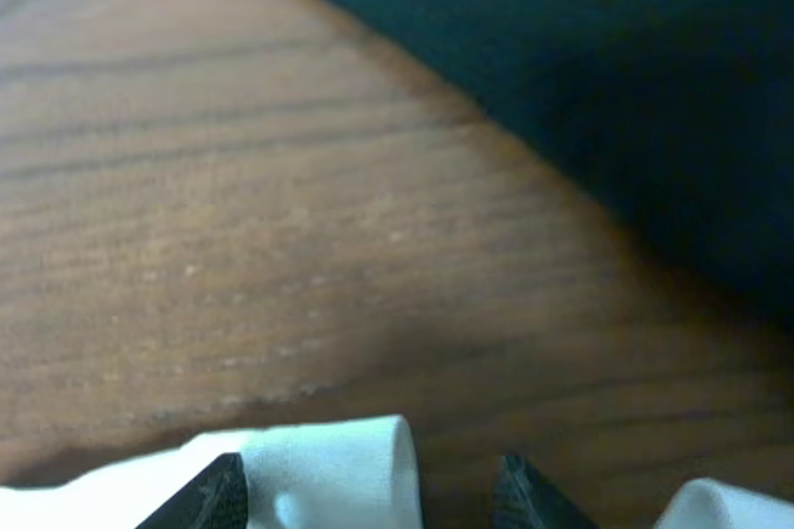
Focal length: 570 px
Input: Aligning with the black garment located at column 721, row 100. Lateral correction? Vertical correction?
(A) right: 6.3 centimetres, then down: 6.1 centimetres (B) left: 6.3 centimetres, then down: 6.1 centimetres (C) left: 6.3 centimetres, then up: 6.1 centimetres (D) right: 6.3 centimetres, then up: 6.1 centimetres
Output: D
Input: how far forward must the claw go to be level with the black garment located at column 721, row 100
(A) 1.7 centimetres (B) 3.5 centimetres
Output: B
